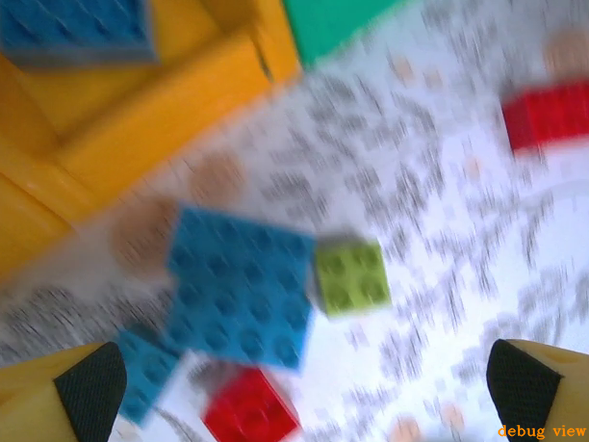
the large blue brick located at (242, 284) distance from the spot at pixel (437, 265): 10.5 centimeters
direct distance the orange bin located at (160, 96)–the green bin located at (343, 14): 8.8 centimeters
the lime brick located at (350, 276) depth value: 17.3 centimeters
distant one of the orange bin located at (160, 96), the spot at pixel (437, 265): the spot at pixel (437, 265)
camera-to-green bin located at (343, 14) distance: 16.7 centimeters
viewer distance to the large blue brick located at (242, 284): 16.8 centimeters
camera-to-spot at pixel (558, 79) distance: 21.7 centimeters
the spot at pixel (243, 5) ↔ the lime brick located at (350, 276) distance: 12.4 centimeters
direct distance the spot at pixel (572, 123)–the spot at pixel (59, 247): 26.8 centimeters
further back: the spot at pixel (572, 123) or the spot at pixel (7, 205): the spot at pixel (572, 123)
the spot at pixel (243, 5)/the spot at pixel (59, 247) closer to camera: the spot at pixel (243, 5)
